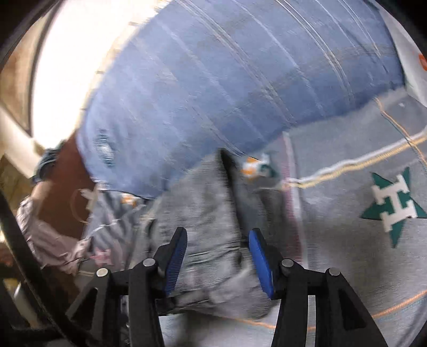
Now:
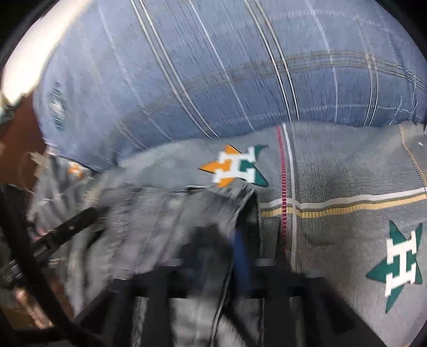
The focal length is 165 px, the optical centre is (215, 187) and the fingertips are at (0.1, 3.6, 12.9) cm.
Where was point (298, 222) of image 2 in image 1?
[299, 191]
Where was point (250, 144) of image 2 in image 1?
[266, 152]
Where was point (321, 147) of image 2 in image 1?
[314, 139]
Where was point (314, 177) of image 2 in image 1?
[309, 160]
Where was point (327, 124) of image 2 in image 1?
[318, 121]
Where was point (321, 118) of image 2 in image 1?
[312, 118]
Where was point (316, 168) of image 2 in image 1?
[310, 154]
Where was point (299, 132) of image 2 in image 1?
[297, 134]
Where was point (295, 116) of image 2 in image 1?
[293, 123]
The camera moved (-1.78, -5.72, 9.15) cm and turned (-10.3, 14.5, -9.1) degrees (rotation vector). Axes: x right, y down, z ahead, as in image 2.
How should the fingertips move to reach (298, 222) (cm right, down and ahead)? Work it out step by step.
Same point in image 1: (299, 191)
Lens distortion: large, but it has little effect on this depth
Corrected for the turn = (299, 191) rotated by (10.3, -14.5, 9.1) degrees = (253, 171)
Shift in y = 171 - 222 = -51 px
Pixels from centre = 171 - 187 = -16 px
Depth = (focal length × move down - pixels from centre × move ahead) / shift = (165 × (-5.72) - (-16) × 9.15) / (-51) = (-943.8 - (-146.4)) / (-51) = -797.4 / (-51) = 15.6 cm
Right of the camera ≈ 8.7 cm
Down from the camera ≈ 3.7 cm
From the fingertips = (right, down, depth) - fingertips = (8.7, 3.7, 15.6) - (0.1, 3.6, 12.9) = (8.6, 0.1, 2.7) cm
Would the fingertips close on that exact spot? no
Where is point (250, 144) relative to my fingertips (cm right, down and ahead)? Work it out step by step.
Same point in image 1: (266, 152)
Lens distortion: too large to triangulate
Depth ≈ 24.7 cm
Right of the camera ≈ 5.5 cm
Down from the camera ≈ -6.7 cm
From the fingertips = (right, down, depth) - fingertips = (5.5, -6.7, 24.7) - (0.1, 3.6, 12.9) = (5.4, -10.3, 11.8) cm
Would the fingertips close on that exact spot? no
